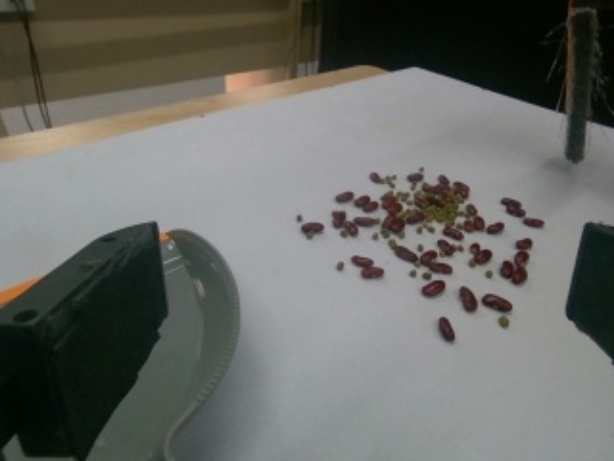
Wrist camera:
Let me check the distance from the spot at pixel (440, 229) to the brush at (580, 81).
Approximately 184 millimetres.
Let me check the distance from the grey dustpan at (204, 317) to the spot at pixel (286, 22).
Approximately 1754 millimetres.
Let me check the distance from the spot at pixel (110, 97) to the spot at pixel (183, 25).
Approximately 361 millimetres.
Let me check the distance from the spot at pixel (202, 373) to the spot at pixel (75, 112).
Approximately 1497 millimetres.
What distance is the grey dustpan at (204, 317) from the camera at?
Approximately 223 millimetres.
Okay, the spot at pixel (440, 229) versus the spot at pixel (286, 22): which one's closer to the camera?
The spot at pixel (440, 229).
